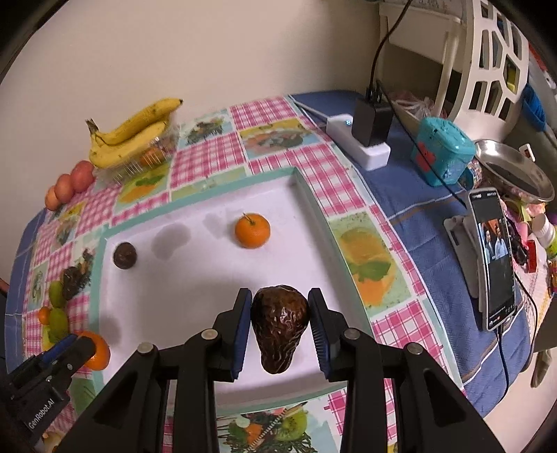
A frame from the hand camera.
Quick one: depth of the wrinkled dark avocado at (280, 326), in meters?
0.089 meters.
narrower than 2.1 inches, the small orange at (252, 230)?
Yes.
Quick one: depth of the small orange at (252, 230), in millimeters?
196 millimeters.
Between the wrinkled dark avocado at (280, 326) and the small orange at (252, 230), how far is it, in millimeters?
119 millimeters.
